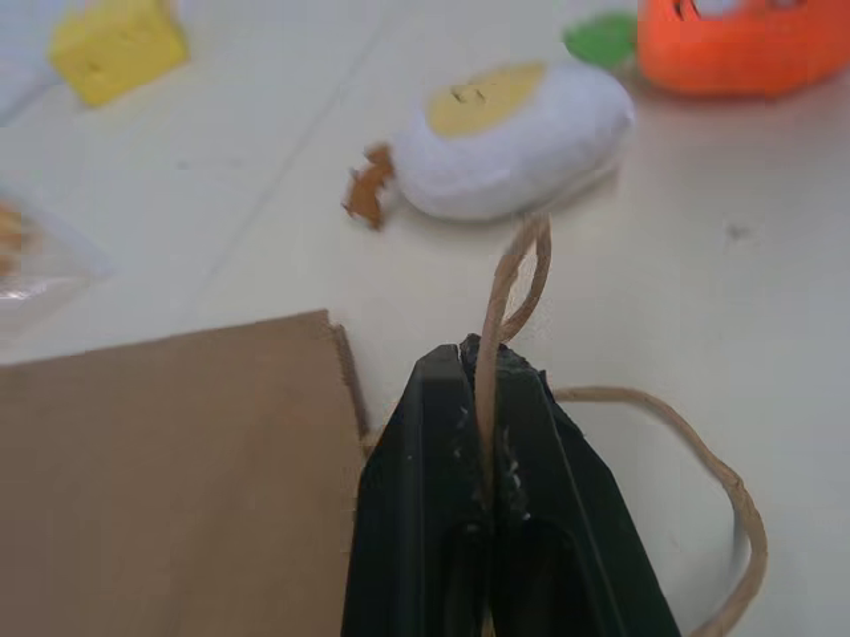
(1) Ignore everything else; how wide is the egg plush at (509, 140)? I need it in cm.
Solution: roughly 5.2 cm
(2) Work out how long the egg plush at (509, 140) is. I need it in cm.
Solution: roughly 11.8 cm
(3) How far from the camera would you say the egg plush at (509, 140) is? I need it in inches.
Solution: roughly 7.2 in
